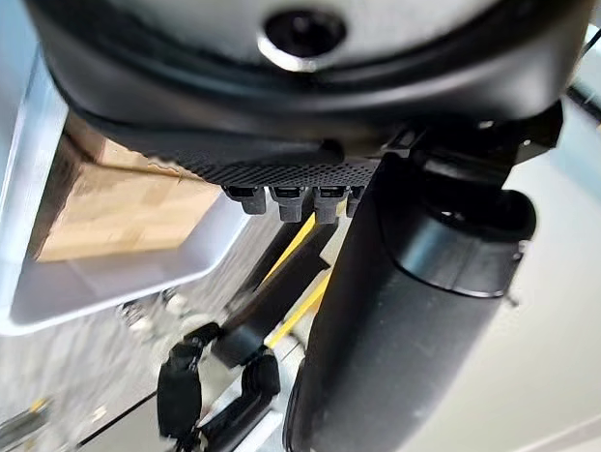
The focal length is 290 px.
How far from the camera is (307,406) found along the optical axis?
94mm

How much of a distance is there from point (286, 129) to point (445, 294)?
52 millimetres

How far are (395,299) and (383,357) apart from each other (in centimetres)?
2.0

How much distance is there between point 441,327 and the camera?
7.0 centimetres

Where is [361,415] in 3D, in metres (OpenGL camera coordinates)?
(0.019, -0.058, -0.086)

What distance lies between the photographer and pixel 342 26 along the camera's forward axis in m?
0.048

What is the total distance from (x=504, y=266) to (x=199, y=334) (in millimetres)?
338

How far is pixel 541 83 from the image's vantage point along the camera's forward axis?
0.164ft

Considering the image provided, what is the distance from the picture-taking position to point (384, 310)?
0.073 meters

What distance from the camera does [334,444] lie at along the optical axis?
92mm

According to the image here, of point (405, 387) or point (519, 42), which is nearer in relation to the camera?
point (519, 42)

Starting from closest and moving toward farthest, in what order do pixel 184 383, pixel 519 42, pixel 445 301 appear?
1. pixel 519 42
2. pixel 445 301
3. pixel 184 383

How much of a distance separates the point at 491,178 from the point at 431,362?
0.162ft

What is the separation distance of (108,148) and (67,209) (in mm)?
118

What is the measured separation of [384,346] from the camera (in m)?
0.078

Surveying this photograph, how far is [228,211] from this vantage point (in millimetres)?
741

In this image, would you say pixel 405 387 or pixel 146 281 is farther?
pixel 146 281

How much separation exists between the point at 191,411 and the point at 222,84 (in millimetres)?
336

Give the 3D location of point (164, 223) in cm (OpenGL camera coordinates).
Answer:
(-28.5, 0.5, -63.6)

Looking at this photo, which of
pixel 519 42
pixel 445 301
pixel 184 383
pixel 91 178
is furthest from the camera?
pixel 91 178

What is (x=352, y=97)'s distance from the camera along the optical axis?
5.6cm

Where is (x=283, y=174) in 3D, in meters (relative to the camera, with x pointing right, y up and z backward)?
(-0.005, 0.016, -0.091)

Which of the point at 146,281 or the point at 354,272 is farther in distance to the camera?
the point at 146,281
